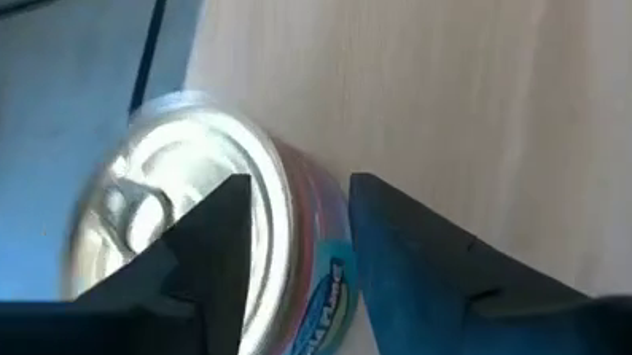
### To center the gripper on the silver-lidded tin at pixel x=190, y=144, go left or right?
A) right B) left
B)

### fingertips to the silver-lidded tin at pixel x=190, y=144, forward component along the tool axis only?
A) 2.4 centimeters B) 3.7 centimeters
B)

